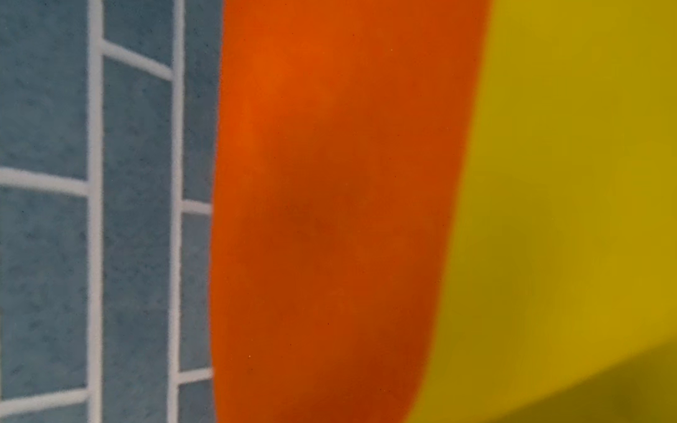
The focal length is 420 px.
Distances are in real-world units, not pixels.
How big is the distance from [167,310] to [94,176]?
0.07 meters

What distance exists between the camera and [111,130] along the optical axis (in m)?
0.22

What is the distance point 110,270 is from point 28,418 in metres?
0.07

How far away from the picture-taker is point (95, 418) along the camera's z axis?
20.1 cm

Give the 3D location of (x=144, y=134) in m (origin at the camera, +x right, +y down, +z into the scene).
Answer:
(-0.102, -0.036, 0.232)

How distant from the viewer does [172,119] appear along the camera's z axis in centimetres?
24.4

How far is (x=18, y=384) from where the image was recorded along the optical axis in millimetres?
180

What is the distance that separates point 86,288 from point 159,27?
13.3 centimetres

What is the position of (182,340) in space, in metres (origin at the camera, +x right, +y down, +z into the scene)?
(-0.093, 0.072, 0.239)

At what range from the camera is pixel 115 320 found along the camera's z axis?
0.700 ft

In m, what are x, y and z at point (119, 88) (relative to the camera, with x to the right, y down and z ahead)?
(-0.110, -0.055, 0.224)

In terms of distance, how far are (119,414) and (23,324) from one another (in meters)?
0.07

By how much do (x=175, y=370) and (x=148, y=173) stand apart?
0.345ft

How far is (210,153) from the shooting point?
26.0 centimetres

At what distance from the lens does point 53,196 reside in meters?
0.20

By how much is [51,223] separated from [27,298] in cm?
3.4

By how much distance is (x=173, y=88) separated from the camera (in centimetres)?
24.6

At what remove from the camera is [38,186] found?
19.5cm
